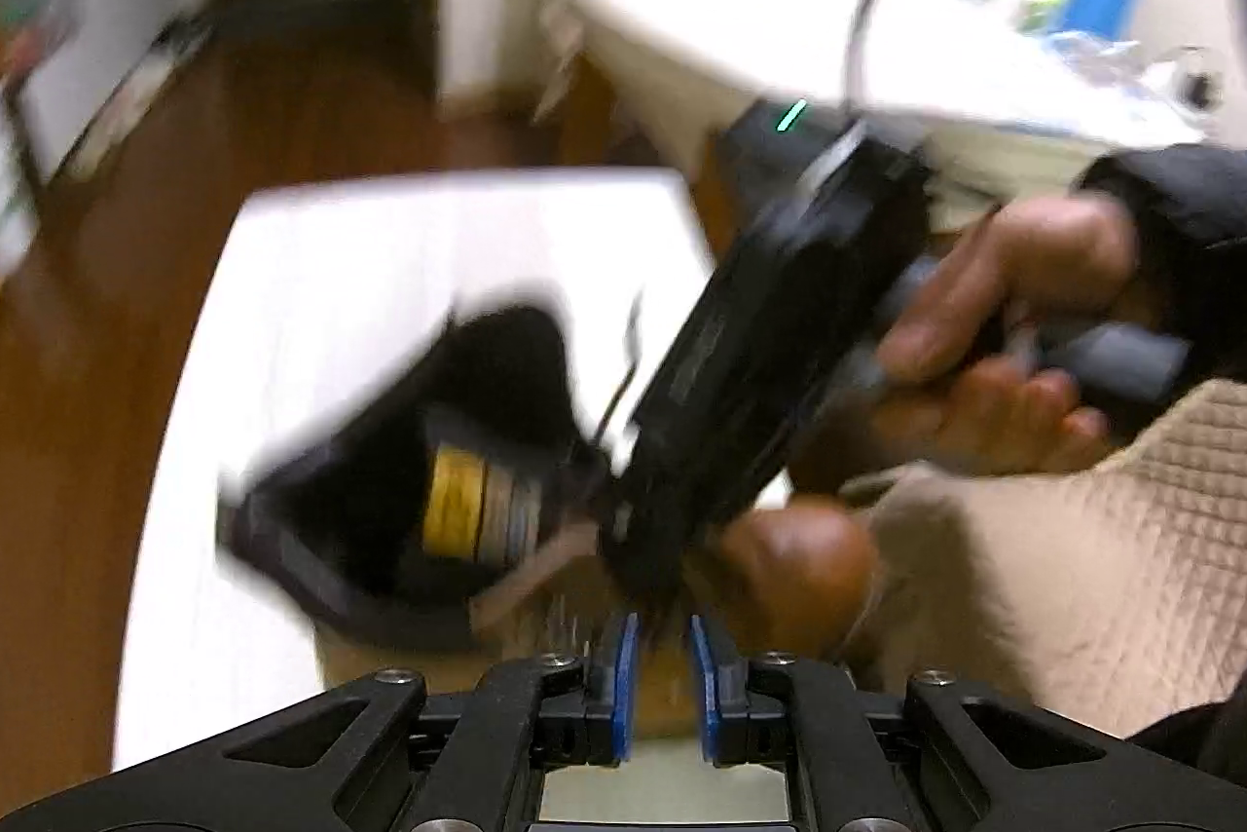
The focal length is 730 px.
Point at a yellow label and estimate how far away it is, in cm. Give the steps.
Position in the image: (455, 504)
Endpoints: (446, 557), (462, 451)
Size in pixels = √((462 - 446)² + (557 - 451)²) = 107 px
Actual size ≈ 3.5 cm
Depth = focal length × actual size / size in pixels = 730 × 3.5 / 107 = 23.9 cm
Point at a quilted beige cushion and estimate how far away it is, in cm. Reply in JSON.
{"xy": [1120, 591], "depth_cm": 70.9}
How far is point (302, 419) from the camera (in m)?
0.434
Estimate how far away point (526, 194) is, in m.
0.619
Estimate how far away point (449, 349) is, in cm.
24.0
